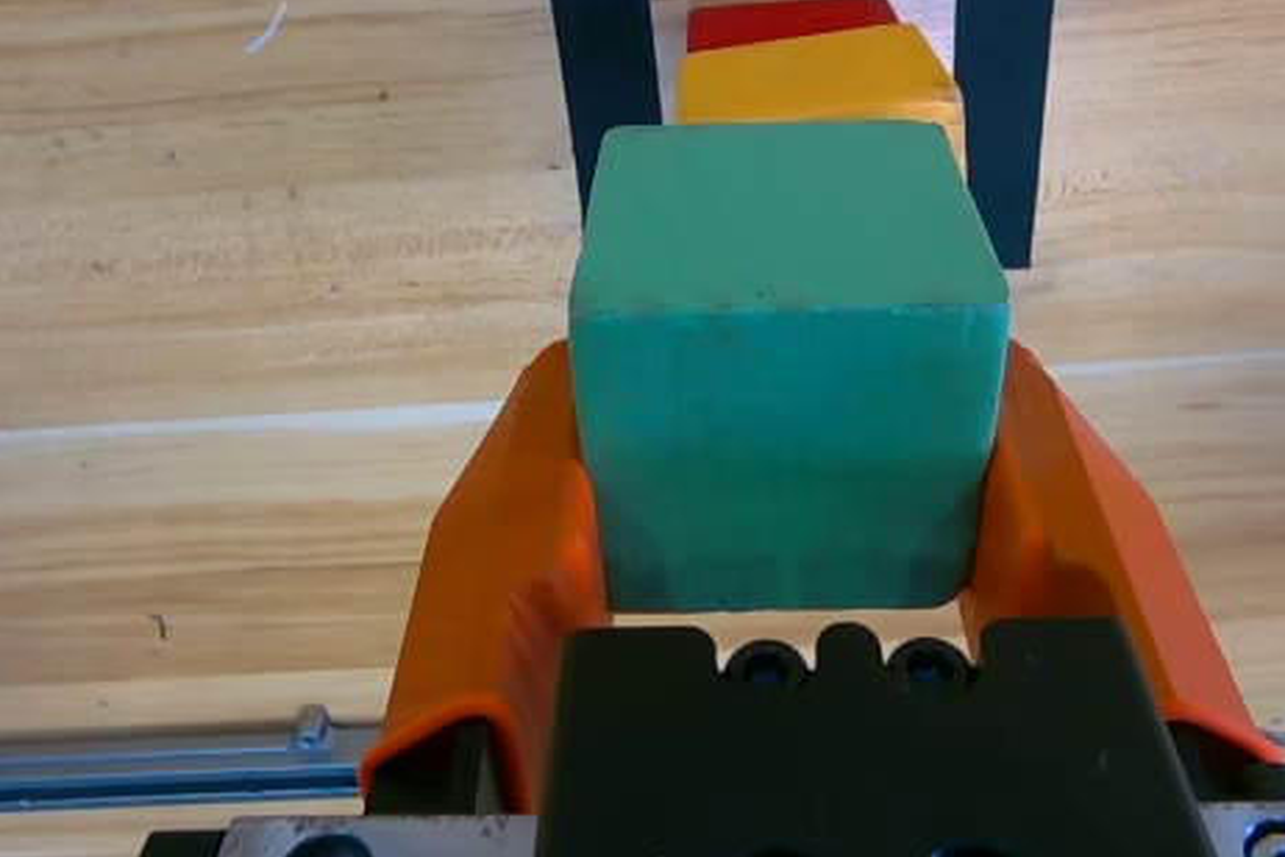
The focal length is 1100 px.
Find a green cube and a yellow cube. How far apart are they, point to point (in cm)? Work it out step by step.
Green cube: at (788, 360), depth: about 10.1 cm
Yellow cube: at (819, 73), depth: about 16.6 cm
Offset in the image plane: about 4.2 cm
Depth offset = 16.6 - 10.1 = 6.5 cm
Distance = sqrt(offset in the image plane^2 + depth offset^2) = sqrt(4.2^2 + 6.5^2) = 7.7 cm
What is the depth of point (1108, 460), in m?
0.108
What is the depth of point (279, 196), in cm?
24.3
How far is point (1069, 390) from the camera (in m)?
0.270
